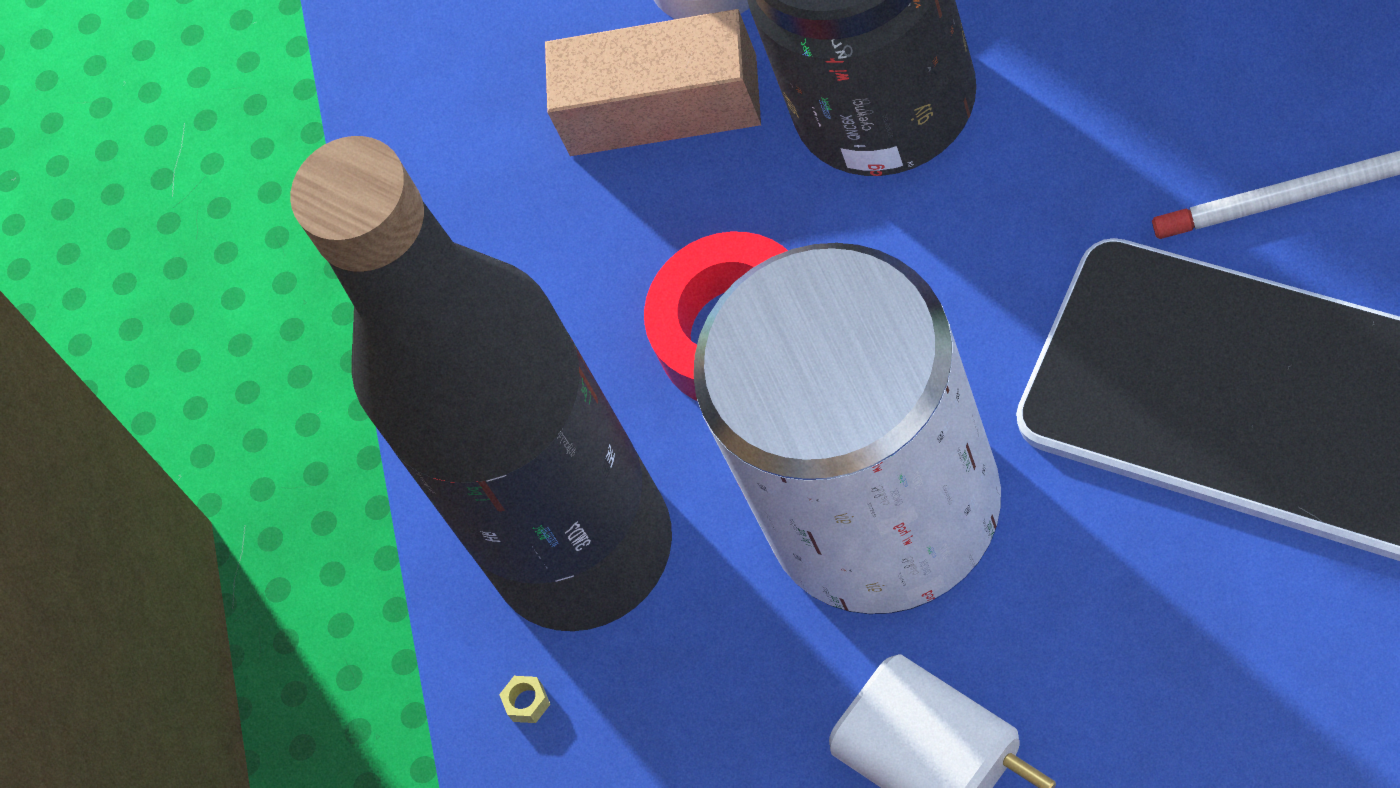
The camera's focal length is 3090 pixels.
If I drew a straight line from the can @ (850, 426) to the bottle @ (484, 398), how long would it be? (Unit: centimetres) Reply in plain English. -> Roughly 10.2 cm.
What distance is the surface at (733, 380) from the camera at? (Unit: centimetres) Reply in plain English. -> That's 86.9 cm.
What's the depth to the bottle @ (484, 398)? (Unit: centimetres) Reply in plain English. -> Close to 83.8 cm.
Tell me the distance from the viewpoint to the nut @ (518, 688). (Unit: centimetres) Reply in plain English. -> I'd estimate 96.0 cm.
